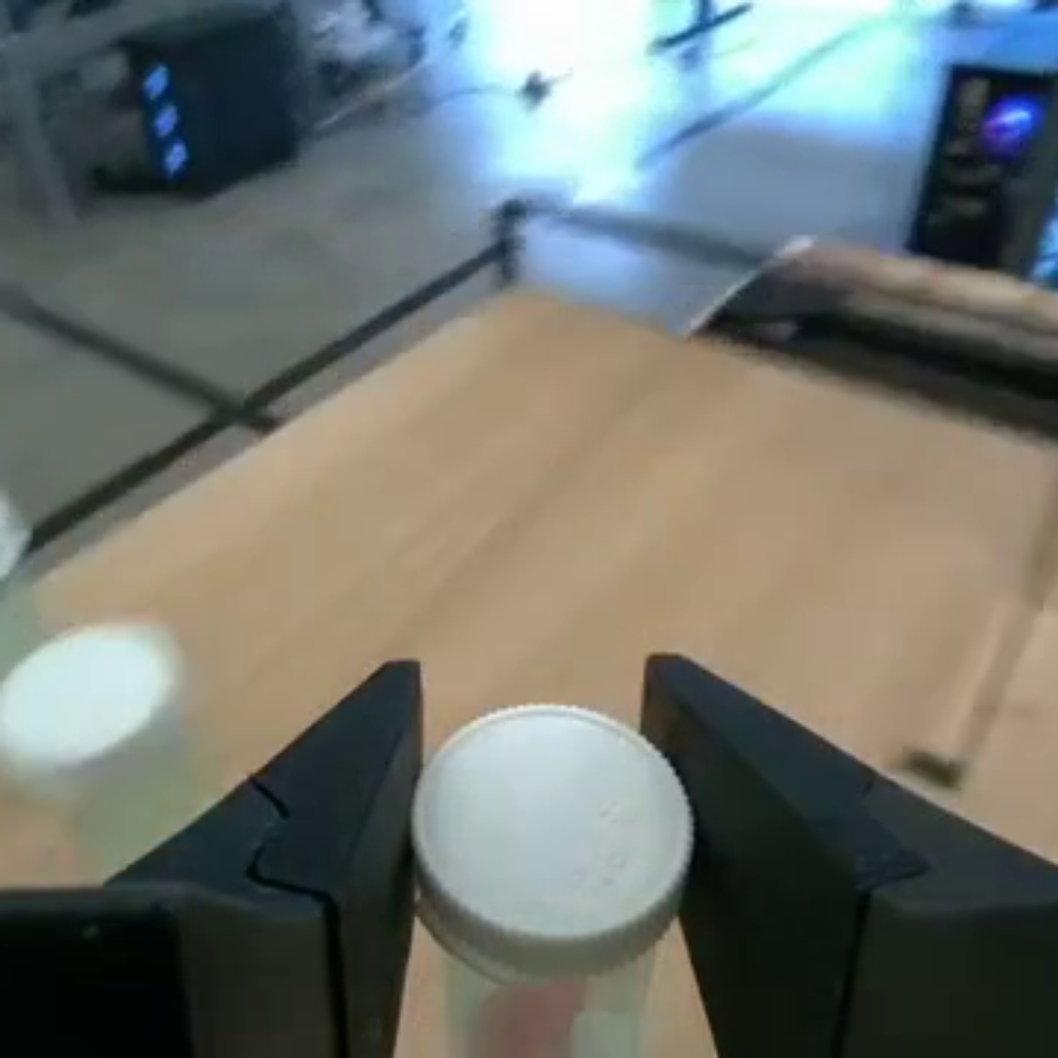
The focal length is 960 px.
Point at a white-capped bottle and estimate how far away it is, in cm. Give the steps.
Position in the image: (551, 839)
Edges: (415, 881), (683, 881)
Apparent size = 683 - 415 = 268 px
Actual size ≈ 2.4 cm
Distance from the camera = focal length · actual size / apparent size = 960 · 2.4 / 268 = 8.6 cm
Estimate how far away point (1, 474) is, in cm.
199.0
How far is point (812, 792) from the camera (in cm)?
7.2
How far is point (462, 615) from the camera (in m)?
0.229
